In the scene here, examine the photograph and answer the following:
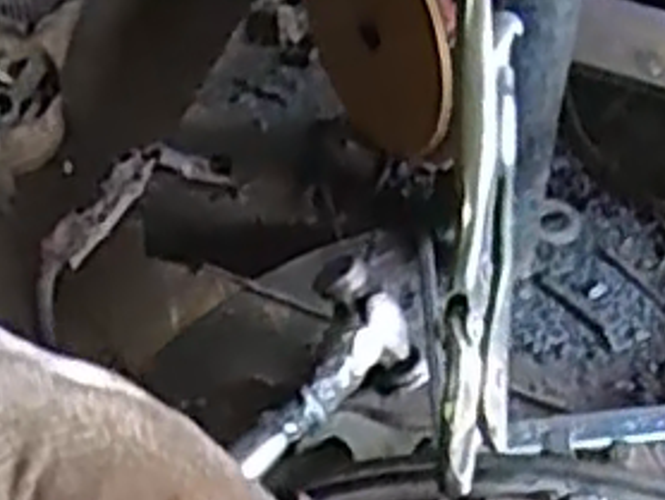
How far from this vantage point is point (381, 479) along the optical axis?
1.347 ft

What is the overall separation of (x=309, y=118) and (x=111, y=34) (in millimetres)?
1299

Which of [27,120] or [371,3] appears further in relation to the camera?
[27,120]

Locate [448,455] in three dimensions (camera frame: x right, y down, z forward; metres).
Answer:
(0.033, 0.059, 0.387)

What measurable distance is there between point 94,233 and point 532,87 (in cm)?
21.0

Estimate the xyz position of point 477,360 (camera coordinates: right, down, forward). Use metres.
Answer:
(0.044, 0.034, 0.411)

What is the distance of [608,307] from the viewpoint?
2.024 feet

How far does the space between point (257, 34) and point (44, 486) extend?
50.1cm

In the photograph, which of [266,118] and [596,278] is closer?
[596,278]

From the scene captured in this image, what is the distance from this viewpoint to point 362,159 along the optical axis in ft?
2.254

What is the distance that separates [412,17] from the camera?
21.08 inches

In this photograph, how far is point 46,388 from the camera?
300 mm

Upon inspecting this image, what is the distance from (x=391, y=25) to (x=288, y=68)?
20.9 cm

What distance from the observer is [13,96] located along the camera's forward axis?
1.688 metres

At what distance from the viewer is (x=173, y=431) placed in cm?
30.6

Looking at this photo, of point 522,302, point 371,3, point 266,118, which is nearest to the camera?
point 371,3

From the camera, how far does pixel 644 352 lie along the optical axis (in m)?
0.600

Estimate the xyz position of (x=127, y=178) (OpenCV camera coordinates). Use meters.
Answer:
(-0.091, -0.032, 0.618)

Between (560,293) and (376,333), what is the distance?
0.355ft

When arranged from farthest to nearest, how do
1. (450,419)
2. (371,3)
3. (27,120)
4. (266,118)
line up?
1. (27,120)
2. (266,118)
3. (371,3)
4. (450,419)

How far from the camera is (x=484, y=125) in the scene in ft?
1.434

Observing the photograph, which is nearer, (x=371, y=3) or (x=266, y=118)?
(x=371, y=3)

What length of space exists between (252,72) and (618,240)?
221 millimetres
